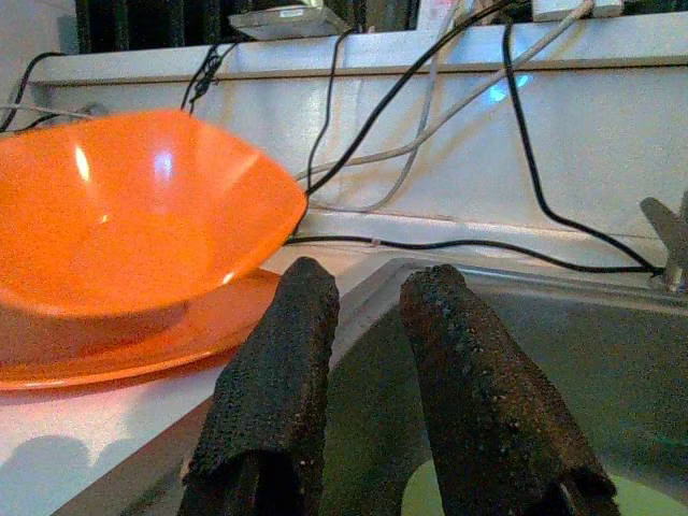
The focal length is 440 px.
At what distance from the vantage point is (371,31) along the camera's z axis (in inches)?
20.49

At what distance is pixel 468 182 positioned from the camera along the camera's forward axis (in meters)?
0.478

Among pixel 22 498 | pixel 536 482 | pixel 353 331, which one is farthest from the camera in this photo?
pixel 353 331

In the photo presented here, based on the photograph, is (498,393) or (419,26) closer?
(498,393)

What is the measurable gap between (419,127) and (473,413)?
1.432 ft

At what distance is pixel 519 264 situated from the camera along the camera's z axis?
444 mm

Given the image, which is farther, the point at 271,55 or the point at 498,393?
the point at 271,55

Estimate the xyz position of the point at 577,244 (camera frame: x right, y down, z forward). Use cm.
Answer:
(23.9, -0.8, 43.7)

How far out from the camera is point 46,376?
18.6cm

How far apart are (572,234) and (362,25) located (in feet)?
1.108

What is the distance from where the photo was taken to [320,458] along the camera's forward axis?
0.064 m

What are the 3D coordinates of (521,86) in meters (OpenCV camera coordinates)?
(0.180, -0.167, 0.432)

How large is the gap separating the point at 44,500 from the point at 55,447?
0.028m

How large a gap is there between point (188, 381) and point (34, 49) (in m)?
0.740

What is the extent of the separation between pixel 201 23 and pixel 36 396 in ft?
1.931

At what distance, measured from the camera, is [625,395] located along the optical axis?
369 mm

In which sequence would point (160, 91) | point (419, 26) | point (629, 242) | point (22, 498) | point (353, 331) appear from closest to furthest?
point (22, 498) → point (353, 331) → point (629, 242) → point (419, 26) → point (160, 91)

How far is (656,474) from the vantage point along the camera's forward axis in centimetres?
36.4

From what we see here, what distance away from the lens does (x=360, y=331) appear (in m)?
0.294

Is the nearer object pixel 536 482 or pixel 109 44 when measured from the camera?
pixel 536 482

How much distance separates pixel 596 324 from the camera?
37.0 cm

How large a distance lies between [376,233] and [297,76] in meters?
0.216

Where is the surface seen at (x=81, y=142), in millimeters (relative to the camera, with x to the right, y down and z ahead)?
(-181, -76, 294)
